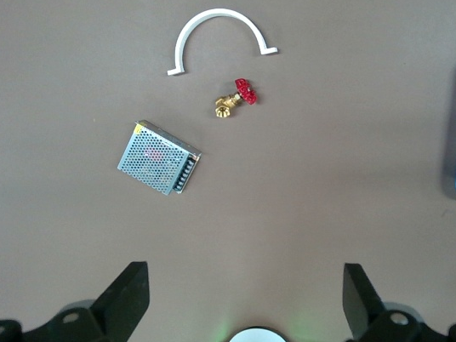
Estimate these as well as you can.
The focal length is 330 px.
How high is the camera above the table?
The camera is at 0.618 m.

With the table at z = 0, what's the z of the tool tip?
The tips are 0.473 m up.

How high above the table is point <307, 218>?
It's 0.000 m up.

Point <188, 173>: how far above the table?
Its height is 0.019 m.

